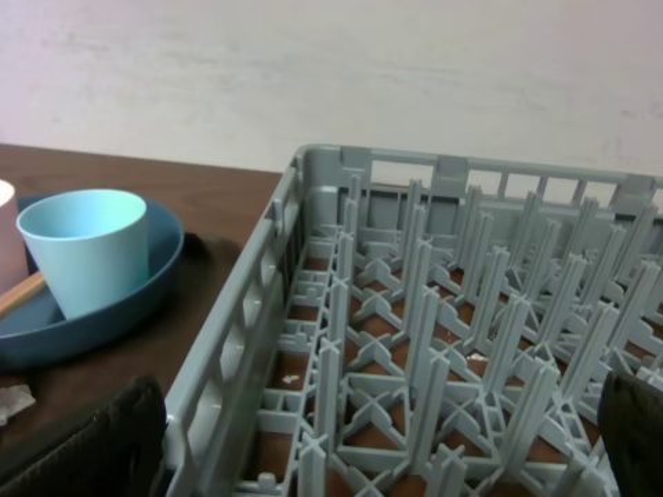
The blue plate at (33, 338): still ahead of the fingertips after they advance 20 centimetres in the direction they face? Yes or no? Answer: no
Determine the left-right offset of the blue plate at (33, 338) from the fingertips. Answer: 200 millimetres to the left
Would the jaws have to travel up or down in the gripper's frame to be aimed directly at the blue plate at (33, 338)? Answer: down
